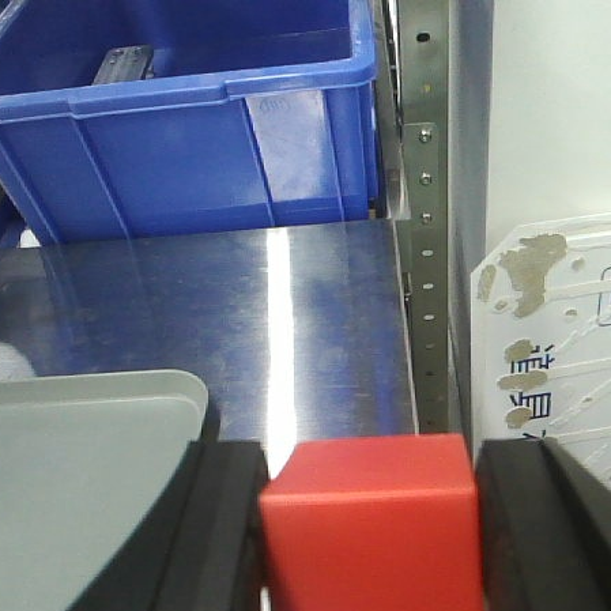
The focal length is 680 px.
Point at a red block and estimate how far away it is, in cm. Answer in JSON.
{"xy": [372, 558], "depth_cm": 10.0}
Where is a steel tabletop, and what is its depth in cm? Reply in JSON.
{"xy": [305, 298], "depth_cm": 50.6}
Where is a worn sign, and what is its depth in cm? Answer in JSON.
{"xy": [589, 353], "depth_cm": 95.7}
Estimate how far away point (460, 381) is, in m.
1.045
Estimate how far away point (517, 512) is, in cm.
9.4
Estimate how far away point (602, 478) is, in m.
1.132
